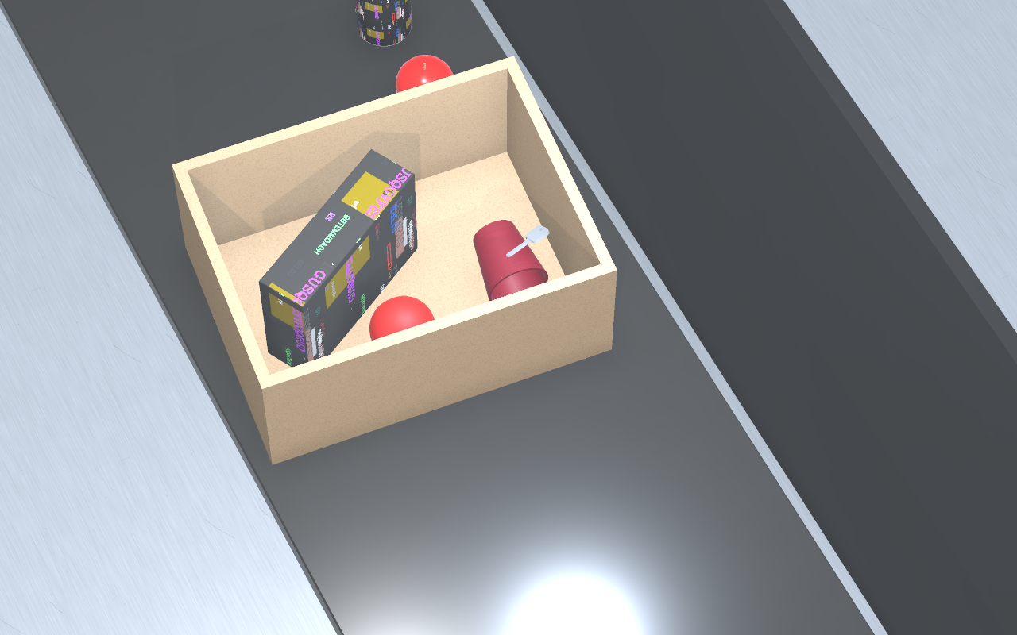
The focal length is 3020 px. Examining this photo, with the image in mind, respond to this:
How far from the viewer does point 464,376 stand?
328.3 cm

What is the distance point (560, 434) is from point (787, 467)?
75.0 centimetres

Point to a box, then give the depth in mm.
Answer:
(340, 261), 3232 mm

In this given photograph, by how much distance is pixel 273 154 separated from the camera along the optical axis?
3.31 metres

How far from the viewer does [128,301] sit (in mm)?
4135

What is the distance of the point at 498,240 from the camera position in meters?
3.35

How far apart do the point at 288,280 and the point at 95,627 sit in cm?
85.2

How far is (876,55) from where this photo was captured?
434.9 cm

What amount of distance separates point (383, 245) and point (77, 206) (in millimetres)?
1009

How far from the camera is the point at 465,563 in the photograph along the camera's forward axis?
3225 mm

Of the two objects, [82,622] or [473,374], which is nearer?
[473,374]

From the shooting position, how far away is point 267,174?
10.961 ft

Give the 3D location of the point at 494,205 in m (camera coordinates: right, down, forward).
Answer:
(-0.016, -0.128, 3.452)

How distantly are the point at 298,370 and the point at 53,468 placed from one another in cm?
94.7

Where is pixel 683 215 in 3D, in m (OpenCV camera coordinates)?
(0.229, -0.134, 3.949)

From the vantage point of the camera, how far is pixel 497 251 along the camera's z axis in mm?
3345

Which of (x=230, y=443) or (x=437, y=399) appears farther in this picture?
(x=230, y=443)

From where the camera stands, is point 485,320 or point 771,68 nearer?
point 485,320
